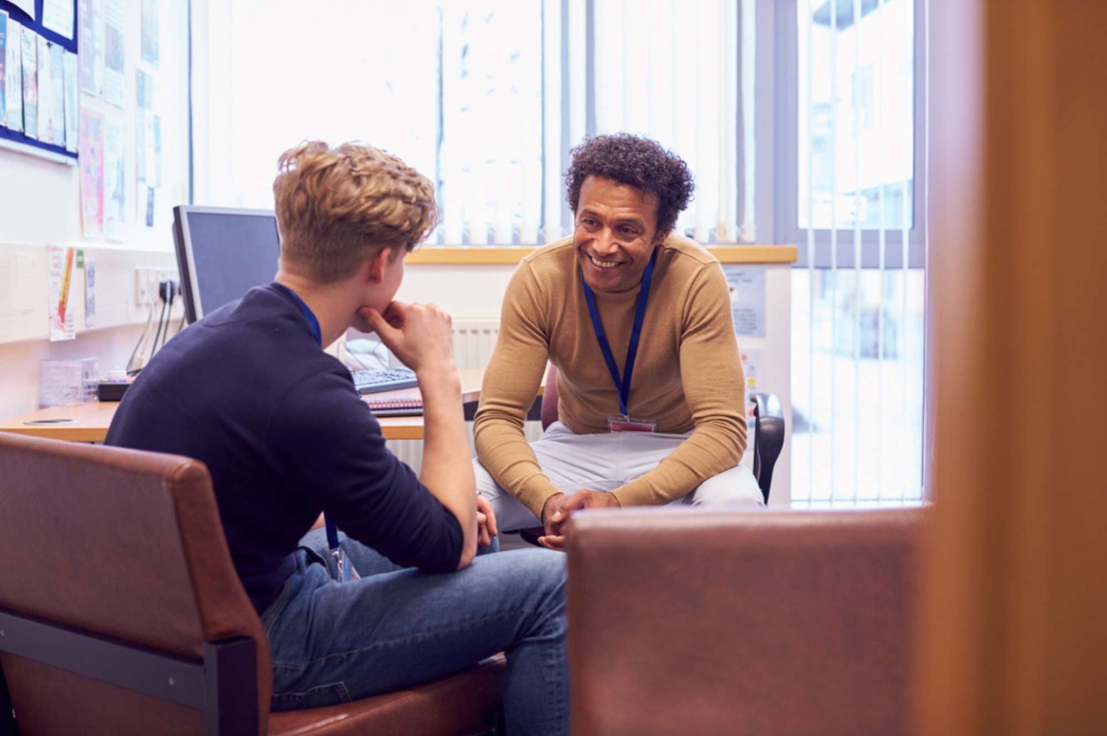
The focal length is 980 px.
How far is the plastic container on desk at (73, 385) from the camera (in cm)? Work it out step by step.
Endpoints: (39, 381), (99, 381)
Real size ≈ 13.8 cm
Size in pixels = 99 − 39 = 60 px
Distance from the camera = focal length × real size ÷ size in pixels = 980 × 13.8 ÷ 60 = 225.4 cm
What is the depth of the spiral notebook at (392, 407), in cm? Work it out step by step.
Endpoints: (369, 409), (423, 406)
Real size ≈ 11.3 cm
Size in pixels = √((423 − 369)² + (409 − 406)²) = 54 px
Distance from the camera = focal length × real size ÷ size in pixels = 980 × 11.3 ÷ 54 = 205.1 cm
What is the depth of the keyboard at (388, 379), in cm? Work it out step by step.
Endpoints: (354, 383), (416, 376)
Real size ≈ 15.5 cm
Size in pixels = √((416 − 354)² + (383 − 376)²) = 62 px
Distance from the camera = focal length × real size ÷ size in pixels = 980 × 15.5 ÷ 62 = 245.0 cm
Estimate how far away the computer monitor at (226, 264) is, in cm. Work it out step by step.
Endpoints: (191, 205), (191, 323)
Real size ≈ 27.4 cm
Size in pixels = 323 − 205 = 118 px
Distance from the camera = focal length × real size ÷ size in pixels = 980 × 27.4 ÷ 118 = 227.6 cm
